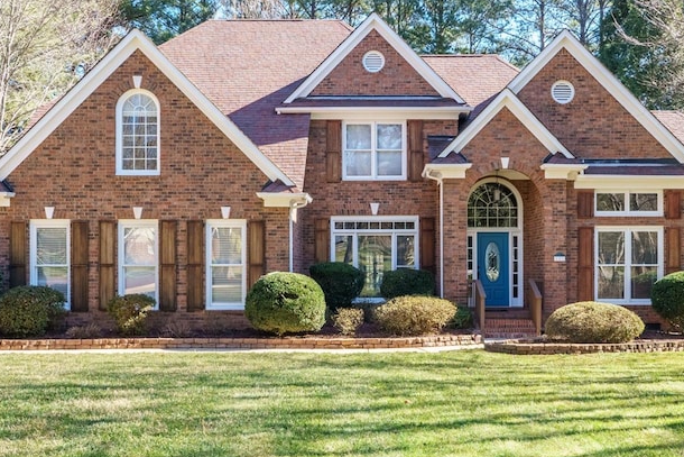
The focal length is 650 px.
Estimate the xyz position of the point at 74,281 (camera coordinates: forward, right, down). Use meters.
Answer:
(15.51, -6.16, 1.25)

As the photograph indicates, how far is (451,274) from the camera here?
50.4ft

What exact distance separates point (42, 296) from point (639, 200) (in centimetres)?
1436

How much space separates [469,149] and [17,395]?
11045 millimetres

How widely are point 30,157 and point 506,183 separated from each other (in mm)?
11755

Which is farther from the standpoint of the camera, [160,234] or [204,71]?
[204,71]

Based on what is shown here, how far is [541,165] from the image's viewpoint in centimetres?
1525

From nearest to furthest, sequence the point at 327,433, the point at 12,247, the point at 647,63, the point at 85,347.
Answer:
the point at 327,433 → the point at 85,347 → the point at 12,247 → the point at 647,63

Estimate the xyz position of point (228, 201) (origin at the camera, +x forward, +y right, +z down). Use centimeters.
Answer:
(1536, -260, -60)

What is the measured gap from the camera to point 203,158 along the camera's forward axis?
1550 centimetres

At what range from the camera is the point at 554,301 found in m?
15.1

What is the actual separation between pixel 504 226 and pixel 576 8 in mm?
18882

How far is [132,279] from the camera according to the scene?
15551 millimetres

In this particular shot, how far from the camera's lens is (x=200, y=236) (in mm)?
15491

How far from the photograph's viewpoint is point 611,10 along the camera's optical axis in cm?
2879

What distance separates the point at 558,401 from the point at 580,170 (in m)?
9.34

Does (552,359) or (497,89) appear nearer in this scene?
(552,359)

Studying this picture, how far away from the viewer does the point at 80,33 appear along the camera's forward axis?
22.8m

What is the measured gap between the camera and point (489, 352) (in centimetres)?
1189

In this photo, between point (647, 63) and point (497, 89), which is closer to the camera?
point (497, 89)

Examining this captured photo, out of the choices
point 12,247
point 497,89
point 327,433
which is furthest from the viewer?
point 497,89

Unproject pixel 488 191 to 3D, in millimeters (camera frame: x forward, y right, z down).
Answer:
(17680, 4016, -999)

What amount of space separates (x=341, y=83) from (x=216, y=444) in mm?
13592
